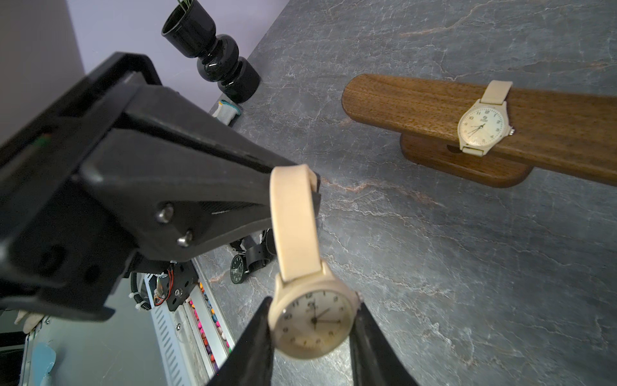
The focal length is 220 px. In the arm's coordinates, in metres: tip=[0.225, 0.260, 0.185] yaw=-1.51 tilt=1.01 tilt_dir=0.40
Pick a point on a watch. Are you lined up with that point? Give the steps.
Watch: pixel (313, 307)
Spot straight below the gripper: (311, 311)
Error right in the picture ≈ 0.012 m
Error up in the picture ≈ 0.001 m
Picture right, in the arm's axes = (cos(yaw), sin(yaw)) = (cos(-1.51), sin(-1.51)) = (0.061, -0.998)
Picture up, in the arm's axes = (-sin(yaw), cos(yaw)) = (0.998, 0.061)
Move = error right · picture right + error up · picture up = 0.012 · (0.061, -0.998) + 0.001 · (0.998, 0.061) = (0.002, -0.012) m
New position = tip + move = (0.225, 0.260) + (0.002, -0.012) = (0.227, 0.248) m
Distance to move = √(0.002² + (-0.012)²) = 0.012 m
Lined up (within 0.02 m)? 0.012 < 0.02, so yes
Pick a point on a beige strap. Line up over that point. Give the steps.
Beige strap: pixel (292, 180)
Spot straight below the gripper: (311, 311)
Error right in the picture ≈ 0.012 m, after correcting for the viewing angle (in raw pixels, the point is left of the landing spot)
Error up in the picture ≈ 0.039 m
Picture right, in the arm's axes = (cos(yaw), sin(yaw)) = (cos(-1.51), sin(-1.51)) = (0.061, -0.998)
Picture up, in the arm's axes = (-sin(yaw), cos(yaw)) = (0.998, 0.061)
Move = error right · picture right + error up · picture up = 0.012 · (0.061, -0.998) + 0.039 · (0.998, 0.061) = (0.040, -0.010) m
New position = tip + move = (0.225, 0.260) + (0.040, -0.010) = (0.265, 0.250) m
Distance to move = √(0.040² + (-0.010)²) = 0.041 m
Lined up before moving (within 0.02 m)? 0.041 ≥ 0.02, so no
